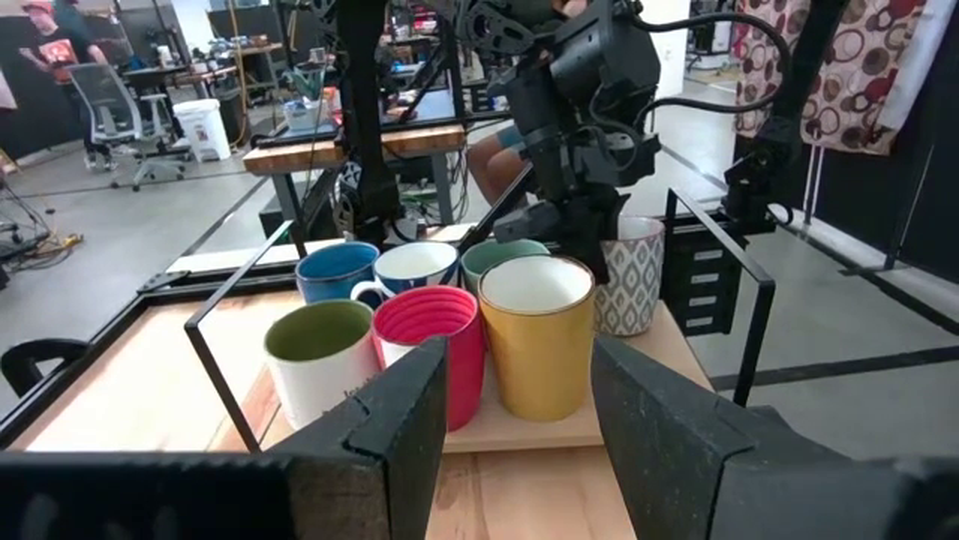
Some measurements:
Does reaching the grey-patterned mug at (627,297) mean moving the hand left or right? Answer in a sentence.
Horizontally, the grey-patterned mug at (627,297) is offset from the gripper to the right.
Determine the axial distance between the fingertips and the grey-patterned mug at (627,297). Answer in a sentence.
The approach depth from the fingertips to the grey-patterned mug at (627,297) is about 34.4 cm.
How far from the tips of my gripper is the blue mug at (327,282)? Answer in a sentence.
The separation between the fingertips and the blue mug at (327,282) measures 39.0 cm.
